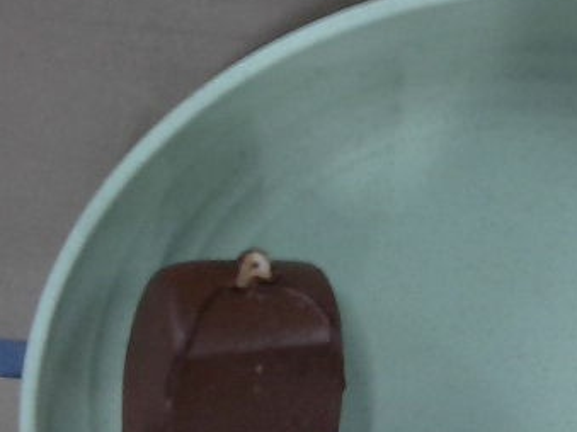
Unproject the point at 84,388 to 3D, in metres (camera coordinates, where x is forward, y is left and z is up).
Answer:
(0.168, 0.043, -0.036)

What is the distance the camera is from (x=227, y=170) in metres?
0.156

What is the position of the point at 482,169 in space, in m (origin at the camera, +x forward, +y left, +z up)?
(0.158, -0.039, 0.009)

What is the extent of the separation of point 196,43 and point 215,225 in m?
0.037

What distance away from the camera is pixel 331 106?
0.150 m

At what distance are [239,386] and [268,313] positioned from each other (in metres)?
0.013

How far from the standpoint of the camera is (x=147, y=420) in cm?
14.5

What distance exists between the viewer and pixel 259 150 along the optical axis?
0.155 m

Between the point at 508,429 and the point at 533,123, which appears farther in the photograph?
the point at 508,429

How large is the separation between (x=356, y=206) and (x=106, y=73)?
0.189ft

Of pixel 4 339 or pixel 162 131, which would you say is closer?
pixel 162 131

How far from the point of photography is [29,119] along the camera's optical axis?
0.164m

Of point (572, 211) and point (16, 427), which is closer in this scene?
point (572, 211)

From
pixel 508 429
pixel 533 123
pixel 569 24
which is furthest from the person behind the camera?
pixel 508 429

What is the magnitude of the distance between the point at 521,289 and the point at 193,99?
0.269 ft

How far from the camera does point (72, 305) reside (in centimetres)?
15.4

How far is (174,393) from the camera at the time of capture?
134 millimetres

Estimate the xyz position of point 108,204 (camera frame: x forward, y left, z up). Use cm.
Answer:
(14.2, 3.2, 0.2)

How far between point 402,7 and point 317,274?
0.171 feet

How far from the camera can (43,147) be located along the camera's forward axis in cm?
16.6

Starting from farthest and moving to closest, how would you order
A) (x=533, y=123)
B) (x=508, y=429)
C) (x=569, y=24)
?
(x=508, y=429) → (x=533, y=123) → (x=569, y=24)

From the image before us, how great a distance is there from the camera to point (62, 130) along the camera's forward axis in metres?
0.165

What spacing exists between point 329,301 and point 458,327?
4.2 cm
